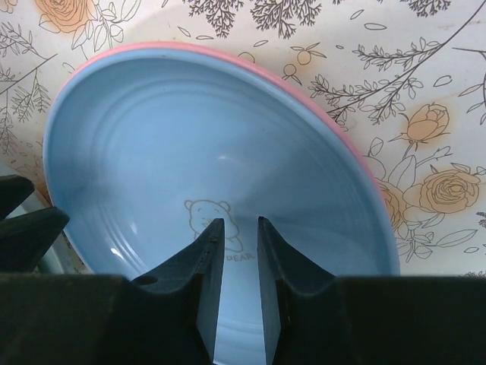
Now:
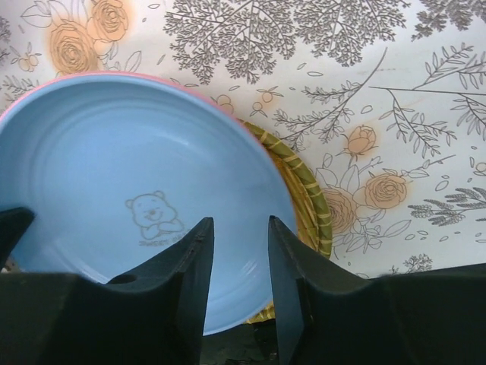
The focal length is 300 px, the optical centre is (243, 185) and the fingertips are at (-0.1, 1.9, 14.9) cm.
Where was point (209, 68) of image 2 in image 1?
[229, 15]
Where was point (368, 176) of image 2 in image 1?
[429, 170]
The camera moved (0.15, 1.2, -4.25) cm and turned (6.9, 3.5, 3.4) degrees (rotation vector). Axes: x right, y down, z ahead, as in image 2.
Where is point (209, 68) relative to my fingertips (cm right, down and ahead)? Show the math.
Same point in image 1: (229, 15)
Lens distortion: small
With the camera's turn undone = (229, 15) rotated by (-6.9, -3.5, -3.4) degrees = (203, 61)
Parallax in y = 61 - 68 = -7 px, too small to triangulate
Depth ~ 19.7 cm
Right of the camera = (x - centre x) * depth / focal length = (209 - 243) * 19.7 / 300 = -2.2 cm
Down from the camera = (y - centre y) * depth / focal length = (68 - 185) * 19.7 / 300 = -7.7 cm
Offset = (right, down, depth) - fingertips = (-2.2, -7.7, 19.7) - (-0.1, 1.9, 14.9) = (-2.1, -9.6, 4.8) cm
Is that point where the fingertips would close? no
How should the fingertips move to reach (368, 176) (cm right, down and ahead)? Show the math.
Same point in image 1: (429, 170)
Lens distortion: small
With the camera's turn undone = (429, 170) rotated by (-6.9, -3.5, -3.4) degrees = (404, 196)
Parallax in x = 404 - 368 = 36 px
Pixels from centre = 404 - 243 = 161 px
Depth = (focal length * move right - pixels from centre * move ahead) / parallax = (300 * 0.15 - 161 * (-4.25)) / 36 = (45 - (-684.25)) / 36 = 729.25 / 36 = 20.3 cm
Right of the camera = (x - centre x) * depth / focal length = (368 - 243) * 20.3 / 300 = 8.5 cm
Down from the camera = (y - centre y) * depth / focal length = (176 - 185) * 20.3 / 300 = -0.6 cm
Offset = (right, down, depth) - fingertips = (8.5, -0.6, 20.3) - (-0.1, 1.9, 14.9) = (8.6, -2.5, 5.4) cm
Is that point where the fingertips would close? no
